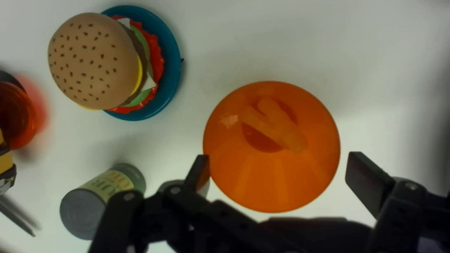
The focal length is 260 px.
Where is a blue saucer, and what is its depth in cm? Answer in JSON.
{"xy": [153, 25], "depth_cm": 21.5}
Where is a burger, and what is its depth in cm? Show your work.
Position in the image: (107, 60)
Edges: (99, 109), (111, 17)
Span in pixels = sqrt((111 - 99)**2 + (109 - 17)**2) = 93 px
True span ~ 6.5 cm
Distance from the camera = focal length * true span / span in pixels = 260 * 6.5 / 93 = 18.2 cm
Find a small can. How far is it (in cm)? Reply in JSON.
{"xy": [83, 202], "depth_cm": 20.0}
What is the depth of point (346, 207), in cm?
23.1
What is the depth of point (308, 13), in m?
0.204
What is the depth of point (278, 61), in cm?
21.5
